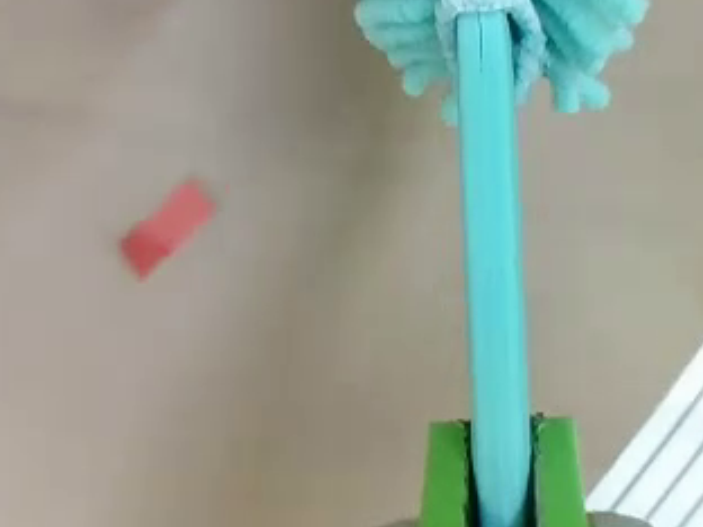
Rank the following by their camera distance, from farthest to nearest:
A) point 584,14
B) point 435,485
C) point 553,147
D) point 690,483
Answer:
point 690,483, point 553,147, point 584,14, point 435,485

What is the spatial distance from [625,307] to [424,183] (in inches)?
4.80

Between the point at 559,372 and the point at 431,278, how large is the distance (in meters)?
0.083

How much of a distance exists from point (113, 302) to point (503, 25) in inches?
10.91

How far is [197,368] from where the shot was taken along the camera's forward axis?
14.91 inches

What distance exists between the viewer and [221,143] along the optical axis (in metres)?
0.371

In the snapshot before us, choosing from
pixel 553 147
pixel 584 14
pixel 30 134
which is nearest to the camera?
pixel 584 14

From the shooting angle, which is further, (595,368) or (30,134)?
(595,368)

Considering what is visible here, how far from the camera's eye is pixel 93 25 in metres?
0.360

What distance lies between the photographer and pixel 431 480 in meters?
0.130

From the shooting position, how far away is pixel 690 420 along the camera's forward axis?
1.847 feet

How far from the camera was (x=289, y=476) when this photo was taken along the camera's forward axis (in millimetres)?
388

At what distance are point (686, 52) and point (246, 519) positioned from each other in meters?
0.326

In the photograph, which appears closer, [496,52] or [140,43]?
[496,52]

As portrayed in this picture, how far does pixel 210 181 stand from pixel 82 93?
2.91 inches

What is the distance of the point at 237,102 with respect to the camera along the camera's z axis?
37.0cm

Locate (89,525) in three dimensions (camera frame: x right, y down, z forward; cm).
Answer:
(-13.2, 12.9, 38.0)

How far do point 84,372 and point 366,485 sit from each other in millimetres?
146

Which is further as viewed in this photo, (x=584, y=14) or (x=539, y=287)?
(x=539, y=287)

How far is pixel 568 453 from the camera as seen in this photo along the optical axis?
130mm

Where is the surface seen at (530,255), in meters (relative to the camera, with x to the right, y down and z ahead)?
(0.087, -0.004, 0.392)

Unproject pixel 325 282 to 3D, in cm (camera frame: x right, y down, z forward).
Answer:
(-1.2, 0.9, 38.2)

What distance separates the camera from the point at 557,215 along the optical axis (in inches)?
15.41
